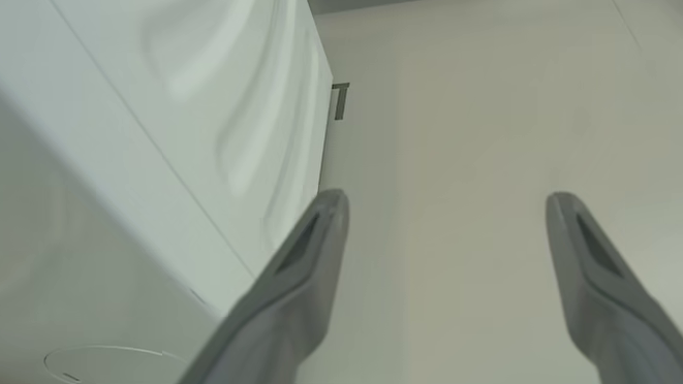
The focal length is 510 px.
What's the depth of the spot at x=48, y=284 in this frame? (Unit: mm)
around 332 mm
Under 1200 mm from the camera, the spot at x=404, y=287? Return a boolean.
true
Is the spot at x=551, y=43 nearer to the camera than the spot at x=25, y=356, or the other way round?
the spot at x=25, y=356
Estimate the depth separation of the spot at x=2, y=266 relative to the spot at x=30, y=11. (Unit: mm)
around 87 mm
The spot at x=259, y=125 — depth? (Unit: mm)
around 458 mm
Measure the straight-line distance from the spot at x=25, y=356 to the spot at x=30, y=11. (Unit: mm)
around 289 mm
